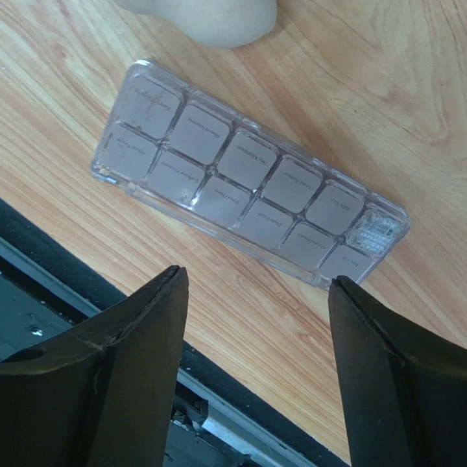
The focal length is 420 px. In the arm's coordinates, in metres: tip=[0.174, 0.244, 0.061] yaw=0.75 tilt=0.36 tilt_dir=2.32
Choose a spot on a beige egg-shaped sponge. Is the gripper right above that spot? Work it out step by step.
Beige egg-shaped sponge: pixel (222, 23)
Spot straight below the gripper: (258, 229)
Error right in the image ≈ -0.010 m
Error up in the image ≈ 0.082 m
Image right, in the arm's axes = (cos(yaw), sin(yaw)) = (cos(0.75), sin(0.75)) = (0.732, 0.682)
Image up, in the arm's axes = (-sin(yaw), cos(yaw)) = (-0.682, 0.732)
Move = error right × image right + error up × image up = -0.010 × (0.732, 0.682) + 0.082 × (-0.682, 0.732) = (-0.063, 0.053) m
Target = tip + move = (0.174, 0.244) + (-0.063, 0.053) = (0.111, 0.297) m
Length of the move = √((-0.063)² + 0.053²) = 0.082 m
Lined up (within 0.02 m)? 0.082 ≥ 0.02, so no
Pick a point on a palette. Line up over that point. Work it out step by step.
Palette: pixel (191, 157)
Spot straight below the gripper: (258, 229)
Error right in the image ≈ -0.027 m
Error up in the image ≈ 0.033 m
Image right, in the arm's axes = (cos(yaw), sin(yaw)) = (cos(0.75), sin(0.75)) = (0.732, 0.682)
Image up, in the arm's axes = (-sin(yaw), cos(yaw)) = (-0.682, 0.732)
Move = error right × image right + error up × image up = -0.027 × (0.732, 0.682) + 0.033 × (-0.682, 0.732) = (-0.042, 0.006) m
Target = tip + move = (0.174, 0.244) + (-0.042, 0.006) = (0.132, 0.250) m
Length of the move = √((-0.042)² + 0.006²) = 0.042 m
Already lined up (within 0.02 m)? 0.042 ≥ 0.02, so no
